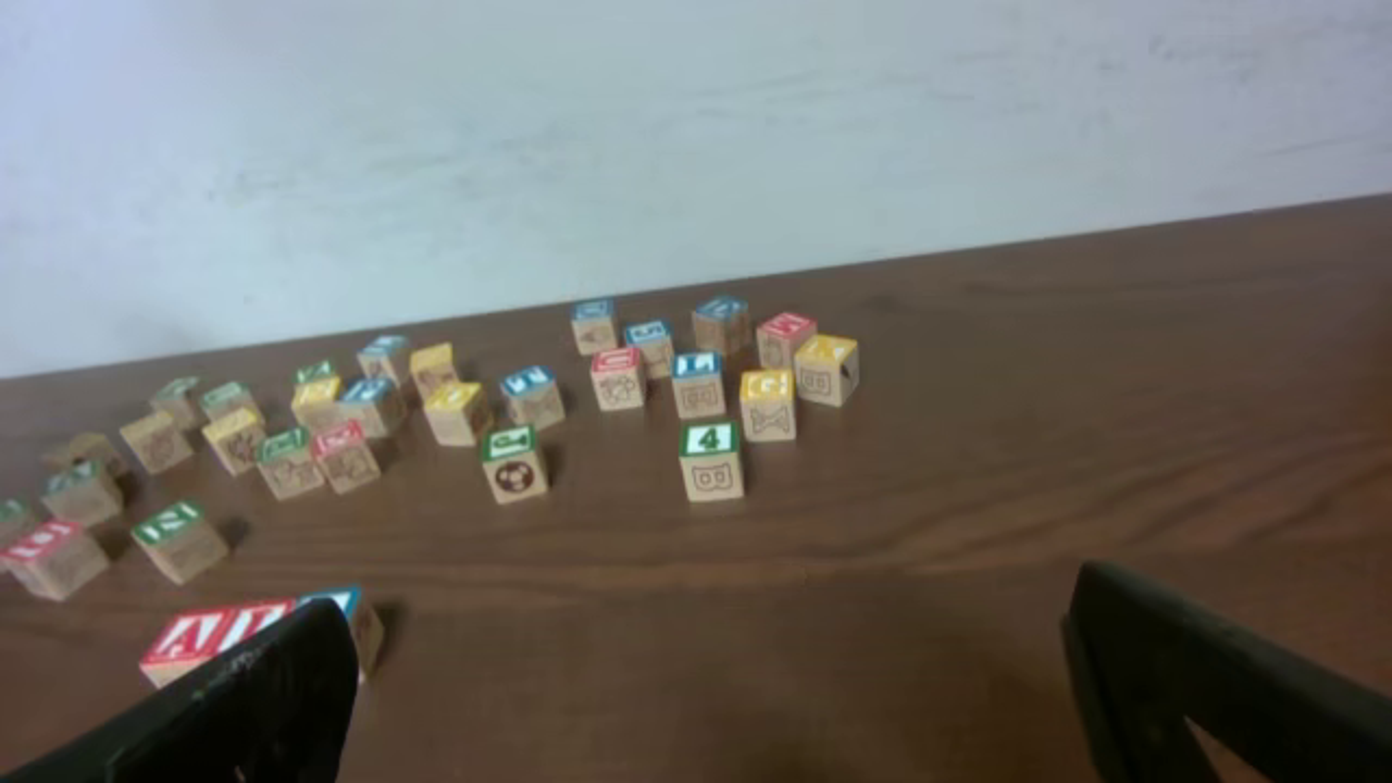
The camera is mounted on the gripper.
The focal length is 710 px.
- The block at pixel <712, 475> less wide than 41 millimeters?
[A] Yes [B] No
- [A] Yes
